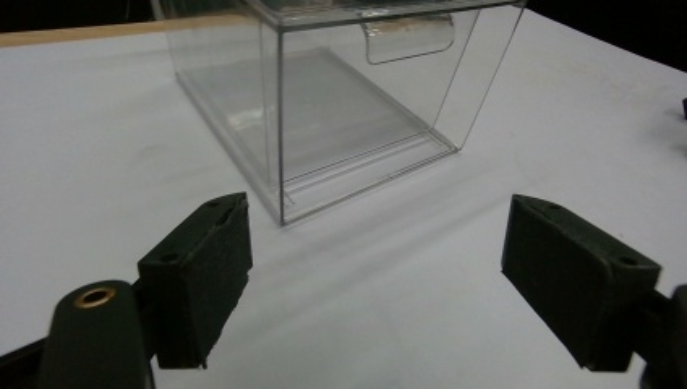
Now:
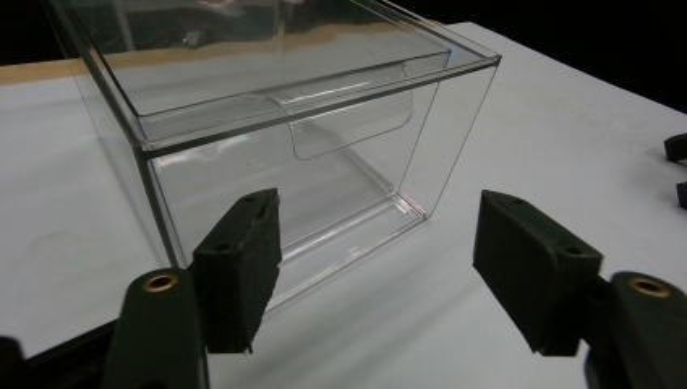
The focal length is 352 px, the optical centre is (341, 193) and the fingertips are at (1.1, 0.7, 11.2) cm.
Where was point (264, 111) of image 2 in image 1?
[351, 11]
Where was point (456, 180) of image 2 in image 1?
[482, 126]
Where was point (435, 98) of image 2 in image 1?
[473, 28]
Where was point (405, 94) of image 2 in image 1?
[451, 19]
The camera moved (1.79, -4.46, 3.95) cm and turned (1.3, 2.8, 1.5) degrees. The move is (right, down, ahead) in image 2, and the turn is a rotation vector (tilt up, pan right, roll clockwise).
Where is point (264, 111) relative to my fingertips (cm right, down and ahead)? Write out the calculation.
Same point in image 1: (351, 11)
Lens distortion: small
Corrected for the turn = (351, 11) rotated by (-1.3, -2.8, -1.5) degrees = (329, 21)
Parallax in y = 21 - 111 = -90 px
Pixels from centre = 21 - 193 = -172 px
Depth = (focal length * move down - pixels from centre * move ahead) / parallax = (352 * (-4.46) - (-172) * 3.95) / (-90) = (-1569.92 - (-679.4)) / (-90) = -890.52 / (-90) = 9.9 cm
Right of the camera = (x - centre x) * depth / focal length = (264 - 341) * 9.9 / 352 = -2.2 cm
Down from the camera = (y - centre y) * depth / focal length = (111 - 193) * 9.9 / 352 = -2.3 cm
Offset = (right, down, depth) - fingertips = (-2.2, -2.3, 9.9) - (1.1, 0.7, 11.2) = (-3.3, -3.0, -1.3) cm
Between the fingers? no
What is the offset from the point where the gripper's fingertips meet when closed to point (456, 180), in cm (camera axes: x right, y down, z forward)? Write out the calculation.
Same point in image 1: (482, 126)
Lens distortion: small
Corrected for the turn = (482, 126) rotated by (-1.3, -2.8, -1.5) degrees = (460, 132)
Parallax in y = 132 - 180 = -48 px
Pixels from centre = 132 - 193 = -61 px
Depth = (focal length * move down - pixels from centre * move ahead) / parallax = (352 * (-4.46) - (-61) * 3.95) / (-48) = (-1569.92 - (-240.95)) / (-48) = -1328.97 / (-48) = 27.7 cm
Right of the camera = (x - centre x) * depth / focal length = (456 - 341) * 27.7 / 352 = 9.0 cm
Down from the camera = (y - centre y) * depth / focal length = (180 - 193) * 27.7 / 352 = -1.0 cm
Offset = (right, down, depth) - fingertips = (9.0, -1.0, 27.7) - (1.1, 0.7, 11.2) = (7.9, -1.7, 16.5) cm
Between the fingers? no
